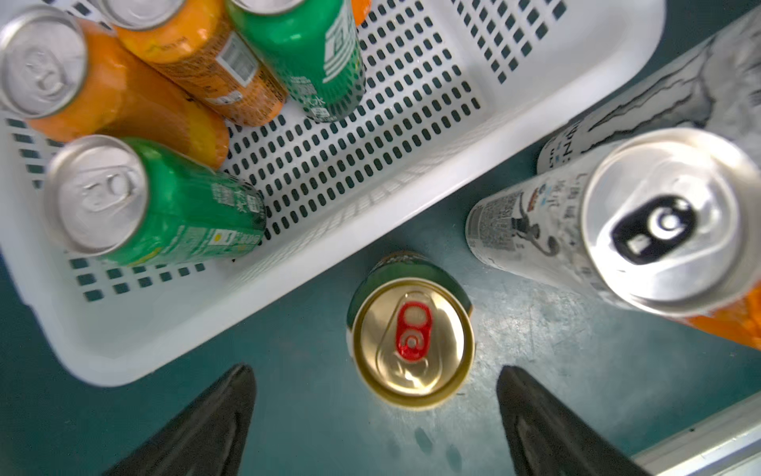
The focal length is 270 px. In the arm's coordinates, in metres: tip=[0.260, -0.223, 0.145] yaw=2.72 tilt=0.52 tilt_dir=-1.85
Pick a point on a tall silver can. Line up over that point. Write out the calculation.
Tall silver can: pixel (635, 227)
Where the gripper would land: (381, 351)
Offset right in the picture ~ 0.084 m
Offset up in the picture ~ 0.051 m
Picture right, in the arm's axes = (cos(yaw), sin(yaw)) = (cos(2.72), sin(2.72)) = (-0.912, 0.409)
Picture up, in the arm's axes = (-sin(yaw), cos(yaw)) = (-0.409, -0.912)
Move = offset right * picture right + offset up * picture up = 0.084 * (-0.912, 0.409) + 0.051 * (-0.409, -0.912) = (-0.097, -0.012) m
Target = tip + move = (0.260, -0.223) + (-0.097, -0.012) = (0.163, -0.235) m
Length of the move = sqrt((-0.097)**2 + (-0.012)**2) = 0.098 m
Lined up before moving (within 0.02 m)? 0.098 >= 0.02, so no
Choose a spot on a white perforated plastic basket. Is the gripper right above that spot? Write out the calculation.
White perforated plastic basket: pixel (484, 71)
Where the gripper would land: (381, 351)
Offset right in the picture ~ 0.080 m
Offset up in the picture ~ 0.176 m
Picture right, in the arm's axes = (cos(yaw), sin(yaw)) = (cos(2.72), sin(2.72)) = (-0.912, 0.409)
Picture up, in the arm's axes = (-sin(yaw), cos(yaw)) = (-0.409, -0.912)
Move = offset right * picture right + offset up * picture up = 0.080 * (-0.912, 0.409) + 0.176 * (-0.409, -0.912) = (-0.145, -0.128) m
Target = tip + move = (0.260, -0.223) + (-0.145, -0.128) = (0.115, -0.351) m
Length of the move = sqrt((-0.145)**2 + (-0.128)**2) = 0.193 m
Lined up (within 0.02 m)? 0.193 >= 0.02, so no
